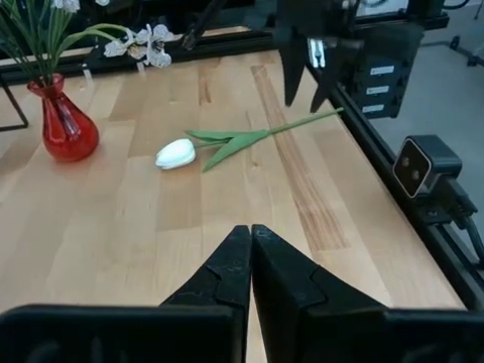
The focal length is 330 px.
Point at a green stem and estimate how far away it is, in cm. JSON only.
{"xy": [289, 126], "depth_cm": 43.7}
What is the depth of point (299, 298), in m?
0.060
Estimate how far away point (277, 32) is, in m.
0.377
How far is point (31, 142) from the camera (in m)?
0.487
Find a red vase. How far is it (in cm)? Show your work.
Position in the image: (70, 132)
Edge pixels: (53, 83), (78, 160)
Apparent span = sqrt((78 - 53)^2 + (160 - 83)^2) = 81 px
True span: about 9.8 cm
Distance = focal length * true span / apparent span = 330 * 9.8 / 81 = 39.9 cm
